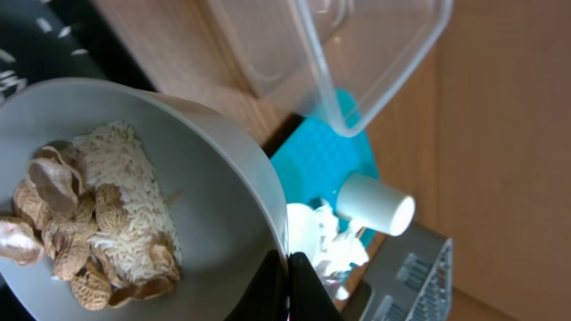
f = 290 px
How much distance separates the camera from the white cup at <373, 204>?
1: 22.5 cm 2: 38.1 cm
2
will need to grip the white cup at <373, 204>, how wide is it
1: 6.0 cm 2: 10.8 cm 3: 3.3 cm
1
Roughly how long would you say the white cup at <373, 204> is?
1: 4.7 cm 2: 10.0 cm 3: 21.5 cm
2
